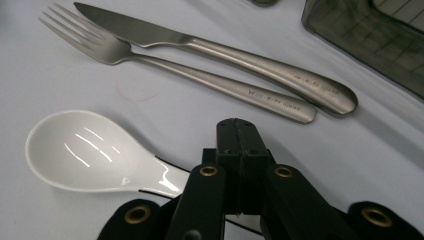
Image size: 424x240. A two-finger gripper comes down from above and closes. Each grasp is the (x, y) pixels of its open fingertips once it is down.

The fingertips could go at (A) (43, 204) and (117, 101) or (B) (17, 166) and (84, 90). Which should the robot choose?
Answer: A

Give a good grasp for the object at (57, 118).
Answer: [[52, 209], [126, 107]]

